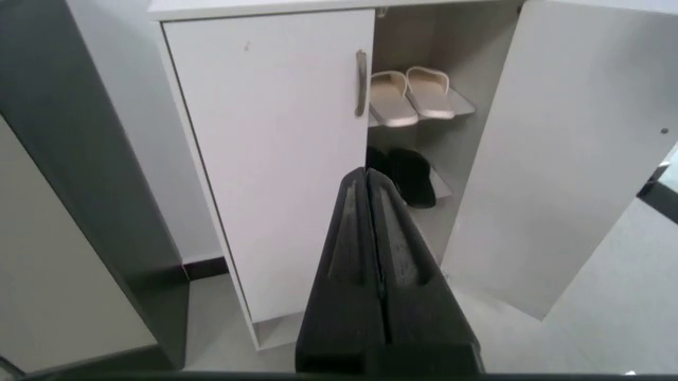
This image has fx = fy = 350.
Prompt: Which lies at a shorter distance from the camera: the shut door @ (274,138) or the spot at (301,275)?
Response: the shut door @ (274,138)

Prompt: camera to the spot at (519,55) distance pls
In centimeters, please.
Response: 51.9 cm

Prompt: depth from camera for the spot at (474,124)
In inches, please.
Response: 25.7 in

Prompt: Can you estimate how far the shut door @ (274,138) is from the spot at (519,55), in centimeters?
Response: 38.1 cm

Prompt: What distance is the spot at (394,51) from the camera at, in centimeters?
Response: 76.3 cm

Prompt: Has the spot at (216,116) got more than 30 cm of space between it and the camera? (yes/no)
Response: yes

